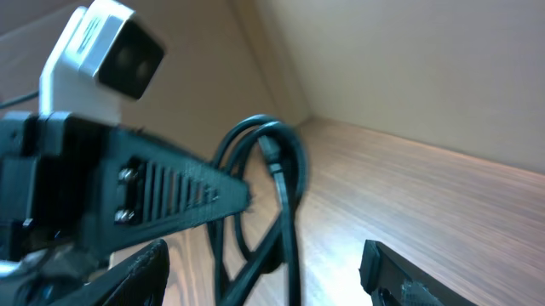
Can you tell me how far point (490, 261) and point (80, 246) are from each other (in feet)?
1.51

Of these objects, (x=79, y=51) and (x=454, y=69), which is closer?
(x=79, y=51)

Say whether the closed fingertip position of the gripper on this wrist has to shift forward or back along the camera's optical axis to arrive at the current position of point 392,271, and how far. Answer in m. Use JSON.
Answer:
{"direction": "back", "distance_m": 0.020}

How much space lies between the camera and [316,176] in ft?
2.26

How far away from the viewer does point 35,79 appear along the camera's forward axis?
694 mm

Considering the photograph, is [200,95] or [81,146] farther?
[200,95]

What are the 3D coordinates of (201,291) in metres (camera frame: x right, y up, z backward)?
(-0.133, -0.271, -0.536)

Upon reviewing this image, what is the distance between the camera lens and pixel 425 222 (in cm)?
45.3

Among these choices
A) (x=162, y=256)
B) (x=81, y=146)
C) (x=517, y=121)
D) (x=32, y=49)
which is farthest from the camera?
(x=32, y=49)

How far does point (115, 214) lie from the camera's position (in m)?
0.14

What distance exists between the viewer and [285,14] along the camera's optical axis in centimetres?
79.1

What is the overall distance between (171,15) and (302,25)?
0.36m

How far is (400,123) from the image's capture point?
0.65 metres

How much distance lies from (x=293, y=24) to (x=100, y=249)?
0.79m

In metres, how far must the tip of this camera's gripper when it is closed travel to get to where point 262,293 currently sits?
0.43

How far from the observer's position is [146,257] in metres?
0.08

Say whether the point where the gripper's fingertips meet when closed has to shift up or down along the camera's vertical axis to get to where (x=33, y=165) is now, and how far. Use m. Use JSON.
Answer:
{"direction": "up", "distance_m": 0.029}

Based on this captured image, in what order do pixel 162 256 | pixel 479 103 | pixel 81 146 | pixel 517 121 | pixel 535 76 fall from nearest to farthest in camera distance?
pixel 162 256 < pixel 81 146 < pixel 535 76 < pixel 517 121 < pixel 479 103

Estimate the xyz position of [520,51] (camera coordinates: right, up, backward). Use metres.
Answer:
(0.345, 0.139, -0.376)

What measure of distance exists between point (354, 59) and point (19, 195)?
0.67 metres

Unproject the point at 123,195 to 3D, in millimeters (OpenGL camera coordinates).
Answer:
(-74, -22, -139)

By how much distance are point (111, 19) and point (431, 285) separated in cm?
17.8

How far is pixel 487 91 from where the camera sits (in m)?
0.44

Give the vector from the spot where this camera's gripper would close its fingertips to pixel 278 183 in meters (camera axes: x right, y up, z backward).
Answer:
(0.005, 0.019, -0.048)

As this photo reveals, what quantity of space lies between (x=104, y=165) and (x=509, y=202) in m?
0.54

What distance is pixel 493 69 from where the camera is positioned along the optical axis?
1.364ft

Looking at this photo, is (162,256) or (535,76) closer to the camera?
(162,256)
